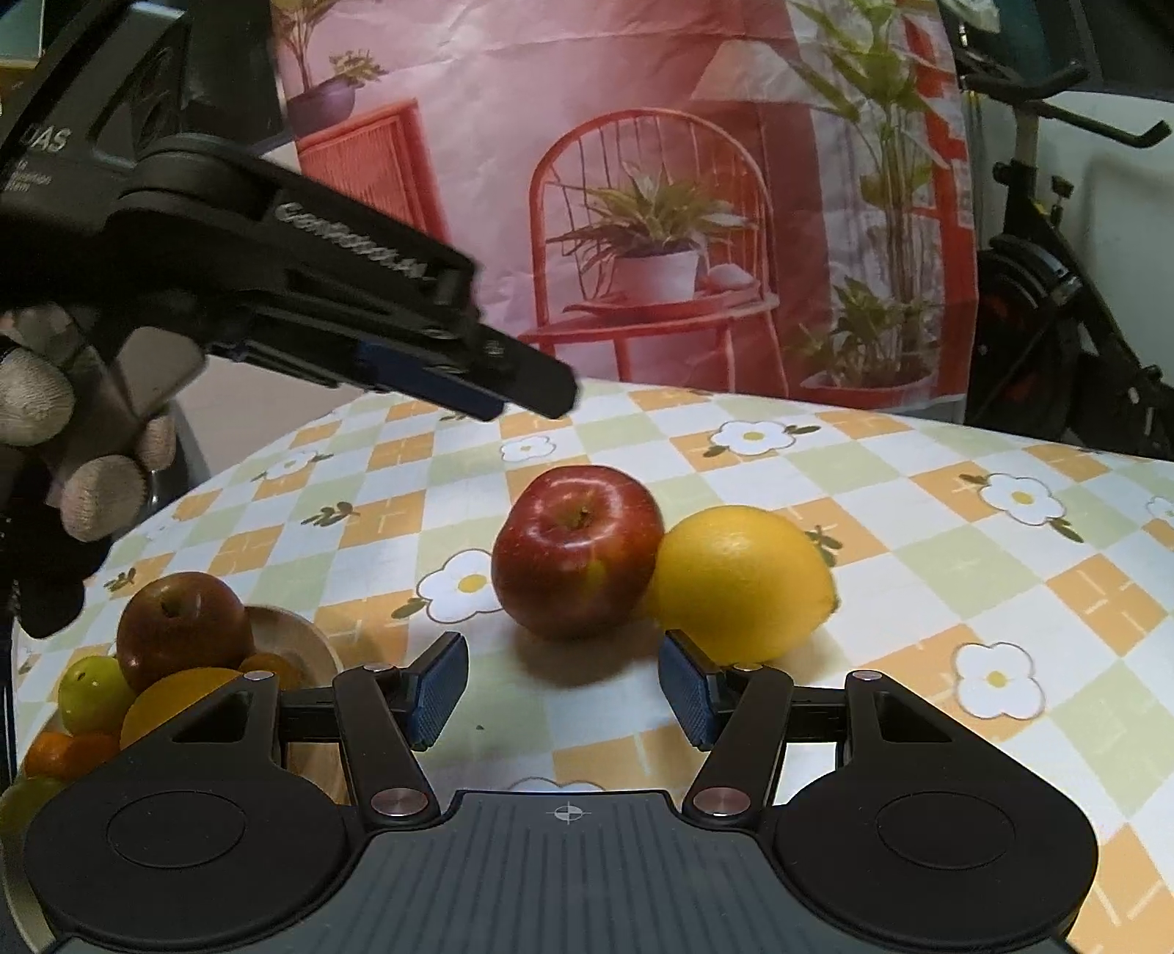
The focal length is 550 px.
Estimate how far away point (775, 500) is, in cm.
26.9
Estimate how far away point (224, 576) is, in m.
0.307
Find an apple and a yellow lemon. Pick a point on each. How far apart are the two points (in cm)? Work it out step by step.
Apple: at (572, 564), depth ~ 18.0 cm
Yellow lemon: at (739, 577), depth ~ 15.9 cm
Offset across the image ~ 5.0 cm
Depth offset = 18.0 - 15.9 = 2.1 cm
Total distance = sqrt(offset across the image**2 + depth offset**2) = sqrt(5.0**2 + 2.1**2) = 5.4 cm
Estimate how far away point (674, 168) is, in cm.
72.2
